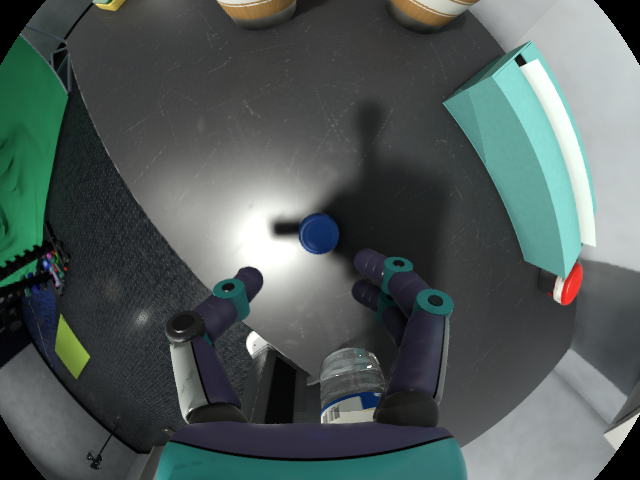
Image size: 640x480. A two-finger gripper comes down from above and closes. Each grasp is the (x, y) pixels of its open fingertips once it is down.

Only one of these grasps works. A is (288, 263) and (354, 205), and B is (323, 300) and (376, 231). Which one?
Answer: A

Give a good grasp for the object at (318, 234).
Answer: [[285, 237], [351, 227]]

